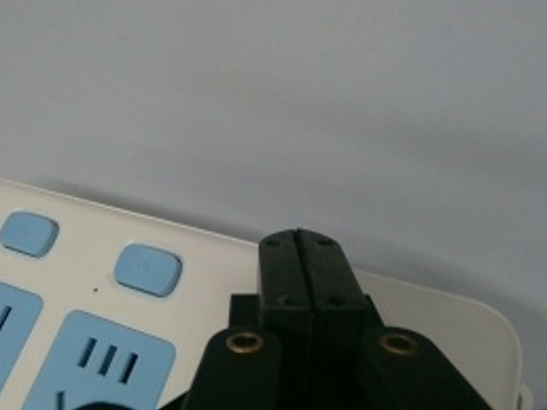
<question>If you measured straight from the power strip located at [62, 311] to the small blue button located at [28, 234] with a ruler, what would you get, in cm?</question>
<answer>It's about 2.8cm.</answer>
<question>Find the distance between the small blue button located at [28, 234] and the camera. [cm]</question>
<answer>Depth: 13.7cm.</answer>
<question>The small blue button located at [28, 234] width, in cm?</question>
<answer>I'd estimate 1.2cm.</answer>
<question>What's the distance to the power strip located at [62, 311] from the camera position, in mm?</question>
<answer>Looks like 125mm.</answer>
